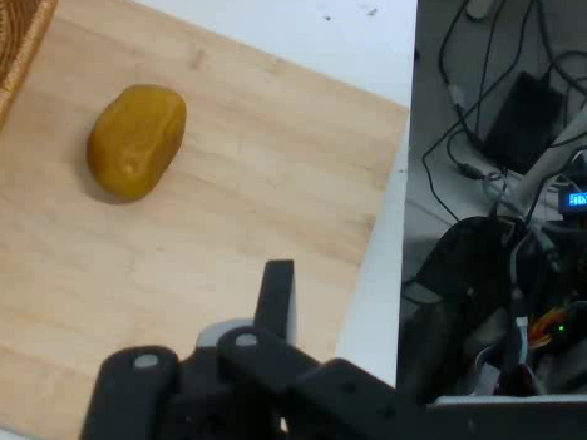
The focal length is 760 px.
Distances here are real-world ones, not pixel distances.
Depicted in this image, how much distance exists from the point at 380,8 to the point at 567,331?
53.9 cm

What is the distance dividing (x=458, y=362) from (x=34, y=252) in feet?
2.39

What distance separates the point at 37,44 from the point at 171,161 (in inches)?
5.05

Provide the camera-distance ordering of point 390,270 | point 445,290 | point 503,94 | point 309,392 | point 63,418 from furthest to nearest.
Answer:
point 503,94
point 445,290
point 390,270
point 63,418
point 309,392

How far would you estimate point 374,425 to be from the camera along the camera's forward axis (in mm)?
106

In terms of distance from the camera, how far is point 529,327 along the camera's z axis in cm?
105.3

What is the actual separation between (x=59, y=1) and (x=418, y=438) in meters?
0.63

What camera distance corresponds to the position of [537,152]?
1443 millimetres

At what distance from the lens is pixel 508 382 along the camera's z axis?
1.03 metres

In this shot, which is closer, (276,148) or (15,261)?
(15,261)

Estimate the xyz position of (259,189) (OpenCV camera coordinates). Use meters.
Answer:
(-0.028, -0.024, 0.611)

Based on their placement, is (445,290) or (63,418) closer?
(63,418)

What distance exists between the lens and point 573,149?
1.15m

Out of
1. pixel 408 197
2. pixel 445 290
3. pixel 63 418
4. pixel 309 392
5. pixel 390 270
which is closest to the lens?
pixel 309 392

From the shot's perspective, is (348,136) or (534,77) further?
(534,77)

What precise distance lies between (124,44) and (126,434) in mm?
578

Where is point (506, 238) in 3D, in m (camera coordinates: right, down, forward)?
(0.322, 0.029, 1.136)

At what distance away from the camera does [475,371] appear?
3.519 feet

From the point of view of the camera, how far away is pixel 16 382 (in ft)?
1.68

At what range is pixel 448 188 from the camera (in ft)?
4.63

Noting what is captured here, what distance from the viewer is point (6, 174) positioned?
0.58m

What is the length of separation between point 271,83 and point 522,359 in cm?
57.5

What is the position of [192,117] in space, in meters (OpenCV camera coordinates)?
(-0.083, -0.085, 0.629)
